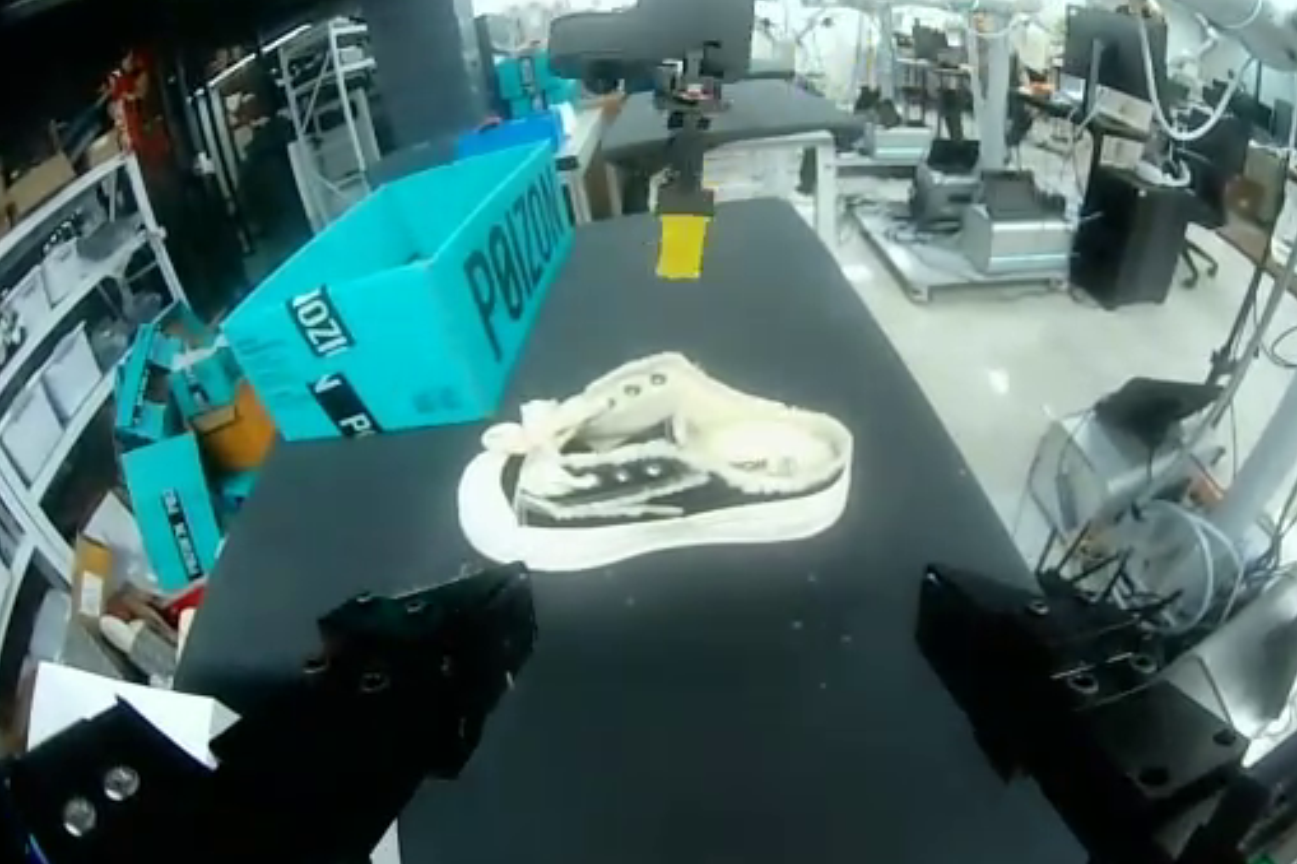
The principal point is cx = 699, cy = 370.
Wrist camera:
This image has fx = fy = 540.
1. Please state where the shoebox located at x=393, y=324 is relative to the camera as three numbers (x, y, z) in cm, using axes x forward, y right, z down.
(37.7, -26.0, -4.1)
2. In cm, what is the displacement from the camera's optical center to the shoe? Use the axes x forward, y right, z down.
(30.8, -0.3, 5.8)
